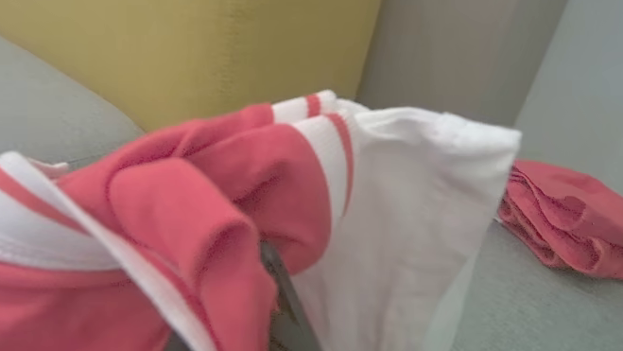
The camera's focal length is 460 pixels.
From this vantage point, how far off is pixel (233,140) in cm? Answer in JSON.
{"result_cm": 9.6}
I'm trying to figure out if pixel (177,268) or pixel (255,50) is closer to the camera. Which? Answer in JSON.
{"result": "pixel (177,268)"}
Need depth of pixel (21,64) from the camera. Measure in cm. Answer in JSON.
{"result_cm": 63.5}
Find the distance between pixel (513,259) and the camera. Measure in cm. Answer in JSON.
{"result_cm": 36.4}
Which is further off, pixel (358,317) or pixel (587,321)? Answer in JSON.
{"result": "pixel (587,321)"}
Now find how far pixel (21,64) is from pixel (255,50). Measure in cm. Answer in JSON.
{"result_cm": 37.3}
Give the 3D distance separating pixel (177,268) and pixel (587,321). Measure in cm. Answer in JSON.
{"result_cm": 32.1}
